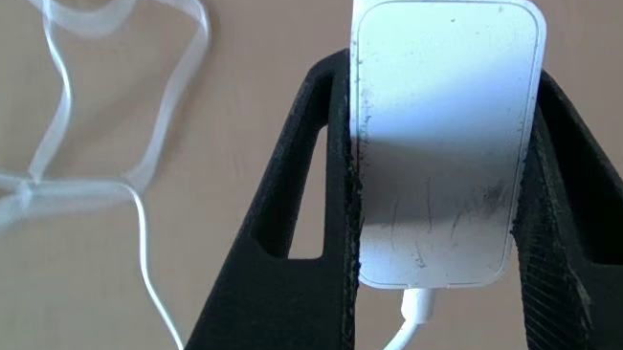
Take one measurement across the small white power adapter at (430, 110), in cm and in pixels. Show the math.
True size: about 2.9 cm
Edges: (351, 108), (533, 113)
Apparent size = sqrt((533 - 351)^2 + (113 - 108)^2) = 182 px
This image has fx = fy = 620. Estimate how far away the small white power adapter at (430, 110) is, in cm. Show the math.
Distance from the camera = focal length * true size / apparent size = 620 * 2.9 / 182 = 9.9 cm
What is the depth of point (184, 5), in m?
0.312
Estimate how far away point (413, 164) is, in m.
0.103
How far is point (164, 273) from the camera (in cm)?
26.5
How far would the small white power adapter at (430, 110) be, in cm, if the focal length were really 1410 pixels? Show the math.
Distance from the camera = focal length * true size / apparent size = 1410 * 2.9 / 182 = 22.5 cm
